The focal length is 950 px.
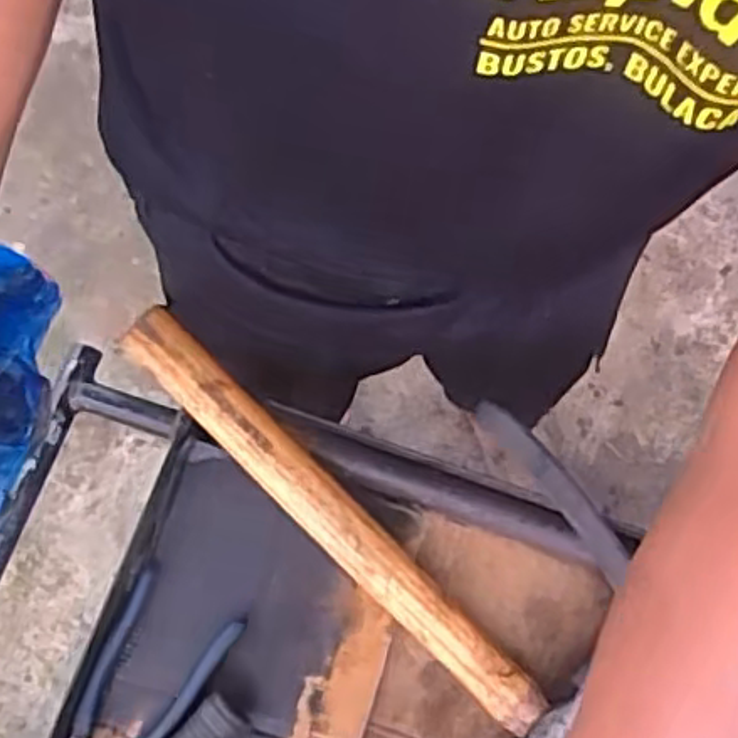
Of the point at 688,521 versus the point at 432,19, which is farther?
the point at 688,521

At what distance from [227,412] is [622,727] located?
32.3 cm

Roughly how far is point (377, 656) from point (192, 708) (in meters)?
0.12

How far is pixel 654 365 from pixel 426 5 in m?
1.36

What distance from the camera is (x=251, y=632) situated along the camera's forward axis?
0.62 m

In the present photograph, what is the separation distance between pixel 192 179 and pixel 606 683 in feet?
1.10

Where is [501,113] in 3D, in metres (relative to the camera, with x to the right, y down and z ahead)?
(0.043, -0.083, 0.306)

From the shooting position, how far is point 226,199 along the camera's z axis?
20.45 inches

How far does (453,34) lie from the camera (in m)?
0.27

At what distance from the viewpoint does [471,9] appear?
263mm

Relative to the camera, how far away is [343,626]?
2.037ft

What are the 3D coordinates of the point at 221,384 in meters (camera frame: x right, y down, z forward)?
(-0.094, 0.009, 0.604)

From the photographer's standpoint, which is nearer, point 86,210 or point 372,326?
point 372,326

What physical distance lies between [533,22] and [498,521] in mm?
412

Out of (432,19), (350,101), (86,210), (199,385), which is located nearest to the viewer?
(432,19)

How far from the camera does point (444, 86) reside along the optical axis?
0.970 ft

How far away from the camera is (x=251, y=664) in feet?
2.01

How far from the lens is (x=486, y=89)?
0.963ft

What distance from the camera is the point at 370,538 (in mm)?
596

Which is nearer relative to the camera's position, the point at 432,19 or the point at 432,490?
the point at 432,19

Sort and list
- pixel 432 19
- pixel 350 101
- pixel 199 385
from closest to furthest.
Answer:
1. pixel 432 19
2. pixel 350 101
3. pixel 199 385

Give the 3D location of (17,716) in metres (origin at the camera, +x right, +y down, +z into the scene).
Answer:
(-0.496, 0.491, 1.351)

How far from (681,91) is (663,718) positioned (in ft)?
0.73
